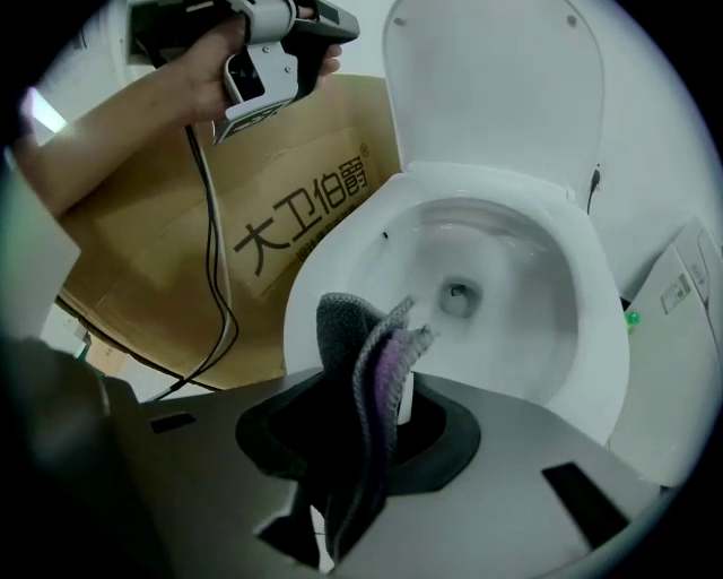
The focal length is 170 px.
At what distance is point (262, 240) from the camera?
0.826 feet

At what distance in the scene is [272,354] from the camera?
33.0 centimetres

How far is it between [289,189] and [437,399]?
0.330 metres

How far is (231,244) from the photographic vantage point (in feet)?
0.700

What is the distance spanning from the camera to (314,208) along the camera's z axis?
0.309 metres

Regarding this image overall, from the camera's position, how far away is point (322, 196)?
31.3cm

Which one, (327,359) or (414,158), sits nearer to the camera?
(327,359)

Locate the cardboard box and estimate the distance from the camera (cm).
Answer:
[305,192], 28.2 cm

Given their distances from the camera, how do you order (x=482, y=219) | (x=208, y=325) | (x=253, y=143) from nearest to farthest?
(x=253, y=143), (x=208, y=325), (x=482, y=219)

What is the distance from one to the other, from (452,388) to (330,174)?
0.380 meters

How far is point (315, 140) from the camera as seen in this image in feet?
0.829

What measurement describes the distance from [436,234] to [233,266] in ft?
1.198

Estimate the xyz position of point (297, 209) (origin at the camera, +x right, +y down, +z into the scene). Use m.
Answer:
(-0.117, -0.137, 0.282)

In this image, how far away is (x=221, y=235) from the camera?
200 millimetres

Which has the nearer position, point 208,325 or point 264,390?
point 264,390

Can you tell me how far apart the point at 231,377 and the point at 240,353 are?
0.190ft

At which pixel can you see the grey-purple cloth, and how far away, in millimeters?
(345, 328), 88 millimeters

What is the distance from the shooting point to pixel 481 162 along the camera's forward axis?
0.716 feet

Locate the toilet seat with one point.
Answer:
[339, 255]

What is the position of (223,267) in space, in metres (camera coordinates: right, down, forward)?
(-0.210, -0.028, 0.214)
